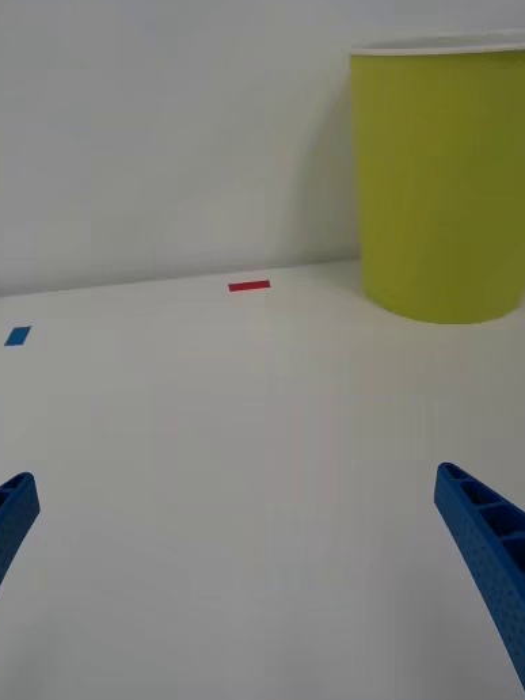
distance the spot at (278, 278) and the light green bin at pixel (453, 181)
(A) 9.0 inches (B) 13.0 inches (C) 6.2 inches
A
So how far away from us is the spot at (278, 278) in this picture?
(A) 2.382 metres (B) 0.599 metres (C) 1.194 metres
B
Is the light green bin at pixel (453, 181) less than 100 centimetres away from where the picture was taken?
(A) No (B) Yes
B
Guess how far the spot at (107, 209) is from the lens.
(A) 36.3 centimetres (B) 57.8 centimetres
B
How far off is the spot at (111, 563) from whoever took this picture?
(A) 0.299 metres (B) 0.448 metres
A
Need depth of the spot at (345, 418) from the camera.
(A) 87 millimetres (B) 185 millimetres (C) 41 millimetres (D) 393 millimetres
D
